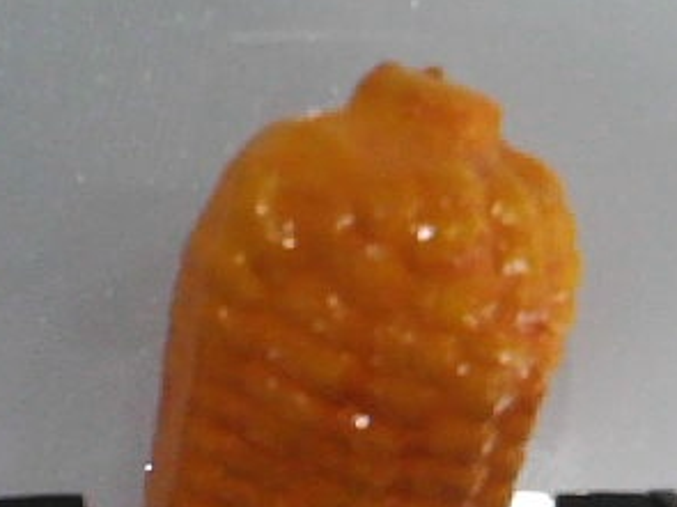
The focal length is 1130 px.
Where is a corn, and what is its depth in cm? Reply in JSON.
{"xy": [375, 294], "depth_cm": 10.9}
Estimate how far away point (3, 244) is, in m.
0.161
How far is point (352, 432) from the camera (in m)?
0.112
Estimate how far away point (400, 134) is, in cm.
11.6
